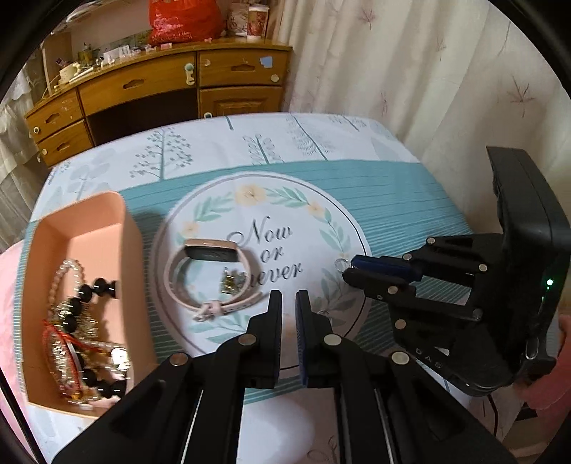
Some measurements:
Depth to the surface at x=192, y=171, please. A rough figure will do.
23 centimetres
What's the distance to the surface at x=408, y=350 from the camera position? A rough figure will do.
10 centimetres
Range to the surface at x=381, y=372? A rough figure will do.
6 centimetres
